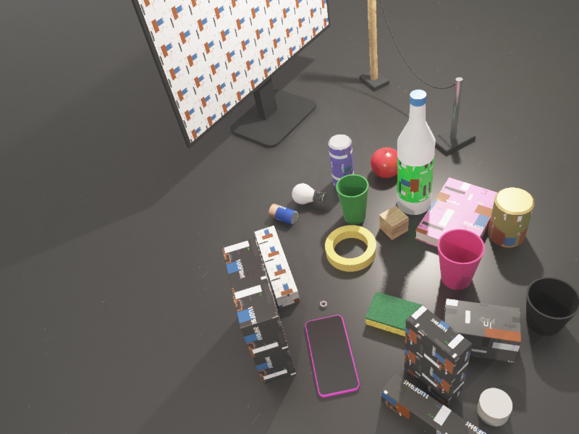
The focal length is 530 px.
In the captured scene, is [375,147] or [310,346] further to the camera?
[375,147]

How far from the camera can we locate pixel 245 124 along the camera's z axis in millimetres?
1493

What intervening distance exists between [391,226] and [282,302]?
0.28 meters

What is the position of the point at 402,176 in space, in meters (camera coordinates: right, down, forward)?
(0.242, -0.087, 1.125)

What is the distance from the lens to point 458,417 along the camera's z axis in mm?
840

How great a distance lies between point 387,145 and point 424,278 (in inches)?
16.65

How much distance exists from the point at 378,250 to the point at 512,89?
664 mm

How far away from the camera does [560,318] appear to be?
0.89 meters

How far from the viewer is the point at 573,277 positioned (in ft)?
3.38

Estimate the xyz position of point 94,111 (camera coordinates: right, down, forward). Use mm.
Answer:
(-618, -334, 1670)

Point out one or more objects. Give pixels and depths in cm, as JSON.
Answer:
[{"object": "sponge", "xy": [390, 312], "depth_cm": 100.8}, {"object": "cup", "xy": [550, 304], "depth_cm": 98.1}, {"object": "bottle", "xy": [415, 159], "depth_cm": 107.1}, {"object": "battery", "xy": [283, 214], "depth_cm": 121.5}]

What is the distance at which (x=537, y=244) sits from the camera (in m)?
1.09

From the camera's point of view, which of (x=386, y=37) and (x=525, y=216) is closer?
(x=525, y=216)

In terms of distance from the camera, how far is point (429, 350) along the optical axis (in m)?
0.82

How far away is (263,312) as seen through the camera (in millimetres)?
837

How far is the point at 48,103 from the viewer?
1742 millimetres

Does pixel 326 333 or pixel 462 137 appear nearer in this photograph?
pixel 326 333

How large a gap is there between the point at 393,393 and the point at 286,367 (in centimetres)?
19.5
